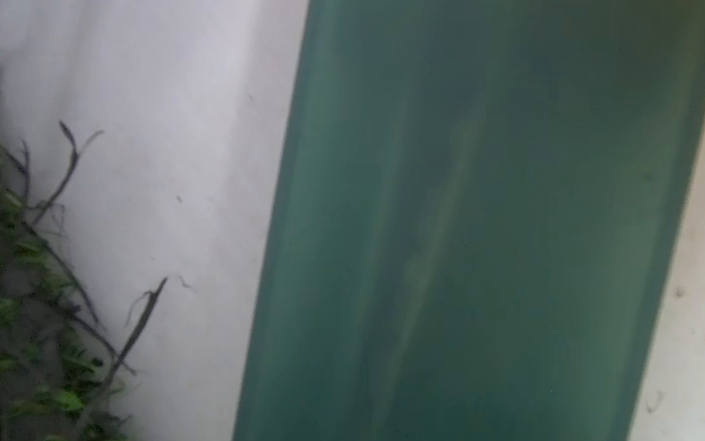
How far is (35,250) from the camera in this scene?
0.116m

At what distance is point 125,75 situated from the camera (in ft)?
0.388

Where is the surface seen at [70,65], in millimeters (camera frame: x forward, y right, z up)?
(122, -74, 38)

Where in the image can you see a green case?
[487, 278]

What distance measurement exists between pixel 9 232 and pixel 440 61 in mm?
110

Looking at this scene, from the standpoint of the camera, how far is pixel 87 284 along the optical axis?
0.391 ft

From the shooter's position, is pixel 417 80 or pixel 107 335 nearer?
pixel 417 80

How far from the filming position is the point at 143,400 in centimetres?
11.5

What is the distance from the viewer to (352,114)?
83 millimetres

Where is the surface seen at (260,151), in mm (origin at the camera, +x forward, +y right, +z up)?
(110, -22, 15)

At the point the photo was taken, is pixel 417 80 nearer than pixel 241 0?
Yes

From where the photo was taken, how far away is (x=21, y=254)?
0.376 ft

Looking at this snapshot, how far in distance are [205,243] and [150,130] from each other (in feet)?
0.101

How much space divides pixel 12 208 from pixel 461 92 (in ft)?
0.372

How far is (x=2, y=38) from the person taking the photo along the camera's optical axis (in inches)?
4.99

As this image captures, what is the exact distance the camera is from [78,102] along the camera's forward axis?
0.398 feet

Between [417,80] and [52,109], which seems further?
[52,109]
